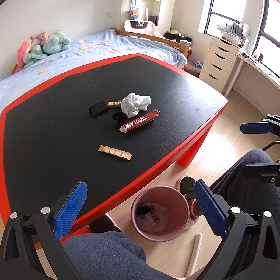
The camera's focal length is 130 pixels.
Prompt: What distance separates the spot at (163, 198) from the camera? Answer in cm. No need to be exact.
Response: 53 cm from the camera.

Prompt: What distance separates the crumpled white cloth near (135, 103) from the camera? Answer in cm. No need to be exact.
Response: 27 cm from the camera.

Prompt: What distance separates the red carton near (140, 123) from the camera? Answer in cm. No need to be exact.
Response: 25 cm from the camera.

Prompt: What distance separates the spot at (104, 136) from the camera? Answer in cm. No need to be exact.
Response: 25 cm from the camera.

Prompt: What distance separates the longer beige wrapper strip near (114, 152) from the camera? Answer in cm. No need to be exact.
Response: 22 cm from the camera.

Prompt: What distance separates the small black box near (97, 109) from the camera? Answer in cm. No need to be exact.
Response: 28 cm from the camera.

